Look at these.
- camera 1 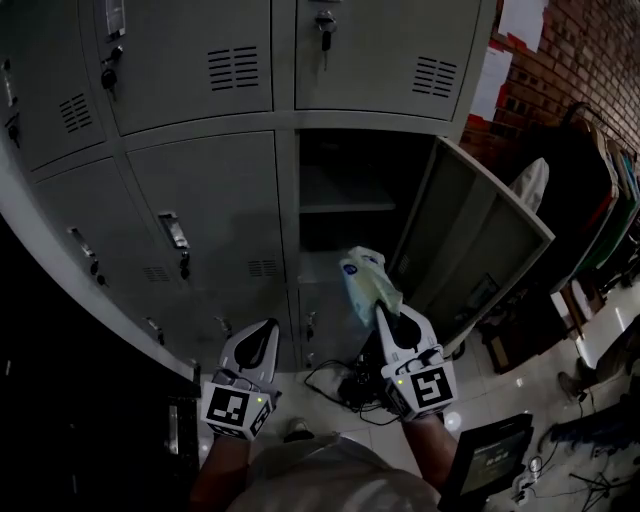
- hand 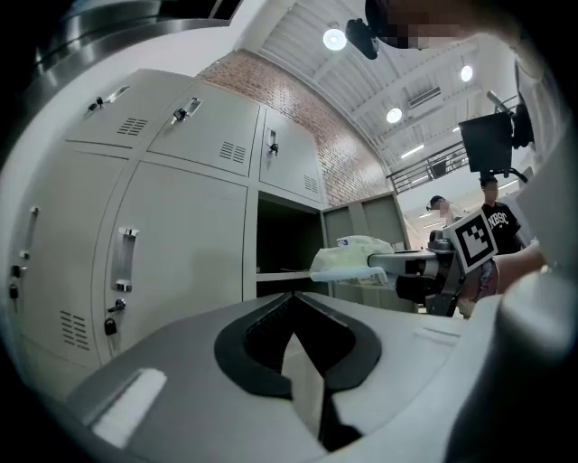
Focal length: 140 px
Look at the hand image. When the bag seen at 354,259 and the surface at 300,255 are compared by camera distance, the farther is the surface at 300,255.
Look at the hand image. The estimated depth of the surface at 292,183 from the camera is 43.2cm.
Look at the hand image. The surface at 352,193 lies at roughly 178.9cm from the camera.
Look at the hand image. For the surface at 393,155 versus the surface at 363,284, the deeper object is the surface at 393,155.
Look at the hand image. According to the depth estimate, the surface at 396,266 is 16.5cm from the camera.
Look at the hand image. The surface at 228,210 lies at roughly 28.1cm from the camera.
